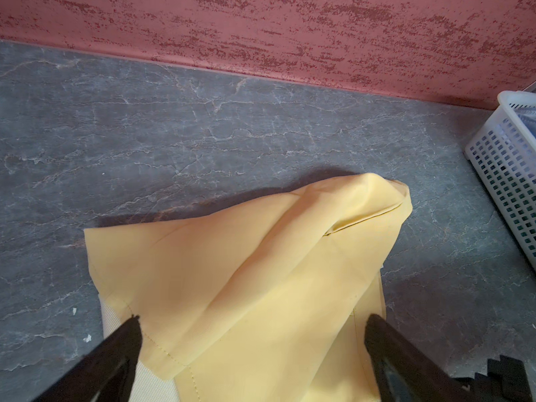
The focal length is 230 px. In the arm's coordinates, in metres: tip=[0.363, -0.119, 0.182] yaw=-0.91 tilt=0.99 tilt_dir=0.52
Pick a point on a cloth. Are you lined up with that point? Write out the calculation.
Cloth: pixel (266, 321)
Spot straight below the gripper: (217, 334)
Gap right in the picture ~ 0.047 m
Gap up in the picture ~ 0.009 m
Picture right, in the arm's axes = (cos(yaw), sin(yaw)) = (cos(-0.91), sin(-0.91)) = (0.614, -0.790)
Picture up, in the arm's axes = (-sin(yaw), cos(yaw)) = (0.790, 0.614)
Move = gap right * picture right + gap up * picture up = 0.047 * (0.614, -0.790) + 0.009 * (0.790, 0.614) = (0.036, -0.032) m
New position = tip + move = (0.363, -0.119) + (0.036, -0.032) = (0.399, -0.151) m
Distance to move = sqrt(0.036**2 + (-0.032)**2) = 0.048 m
Lined up (within 0.02 m)? 0.048 >= 0.02, so no
